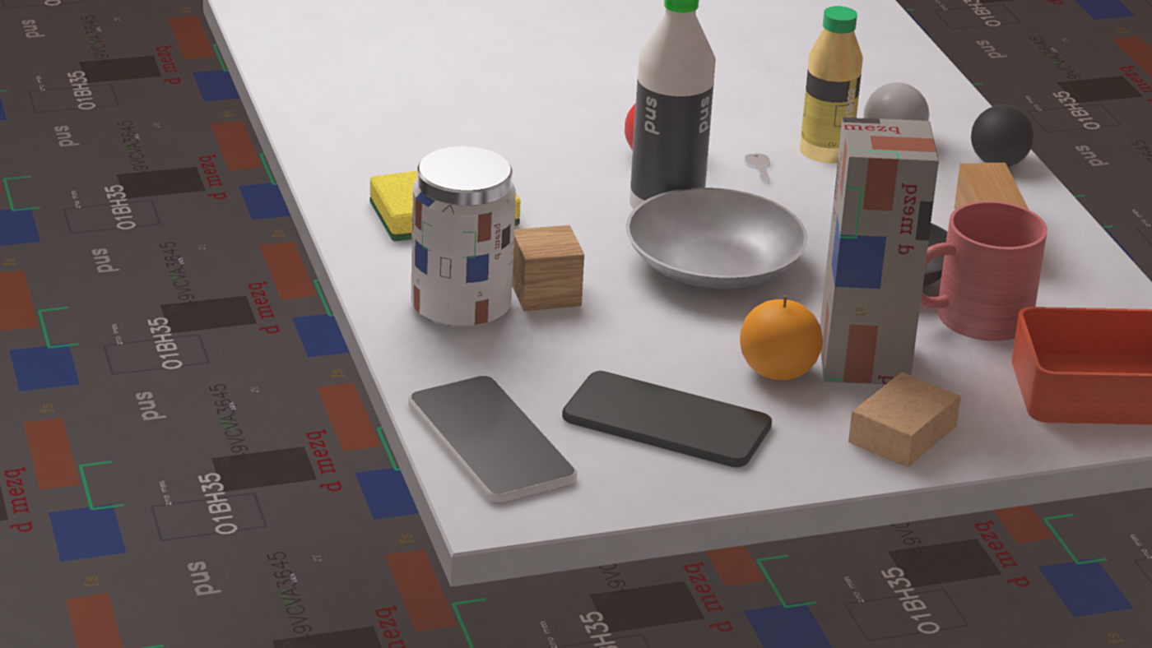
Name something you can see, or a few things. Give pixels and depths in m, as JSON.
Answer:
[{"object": "bowl", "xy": [716, 237], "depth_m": 2.413}, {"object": "key", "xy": [759, 164], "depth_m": 2.531}]

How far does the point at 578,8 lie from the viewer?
280.2 centimetres

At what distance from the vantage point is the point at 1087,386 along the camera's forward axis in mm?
2179

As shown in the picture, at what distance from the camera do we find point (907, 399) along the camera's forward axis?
2.16m

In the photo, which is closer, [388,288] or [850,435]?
[850,435]

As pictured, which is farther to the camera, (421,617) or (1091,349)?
(421,617)

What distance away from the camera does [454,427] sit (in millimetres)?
2137

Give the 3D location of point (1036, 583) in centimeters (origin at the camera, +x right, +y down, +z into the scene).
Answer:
(55.0, 31.0, 336.4)

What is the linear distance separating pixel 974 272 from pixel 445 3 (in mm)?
748

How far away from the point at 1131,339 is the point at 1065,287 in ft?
0.38

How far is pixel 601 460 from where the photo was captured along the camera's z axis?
6.965 ft

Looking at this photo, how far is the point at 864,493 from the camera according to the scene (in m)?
2.10

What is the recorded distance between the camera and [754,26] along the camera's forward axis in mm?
2785

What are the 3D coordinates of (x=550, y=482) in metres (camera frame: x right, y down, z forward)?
(-0.019, 0.117, 2.081)

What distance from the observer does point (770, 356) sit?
7.208 ft

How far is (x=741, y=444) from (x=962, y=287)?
0.27 metres

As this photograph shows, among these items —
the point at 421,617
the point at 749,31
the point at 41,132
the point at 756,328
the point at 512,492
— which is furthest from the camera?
the point at 41,132

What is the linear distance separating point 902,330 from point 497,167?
0.34 m
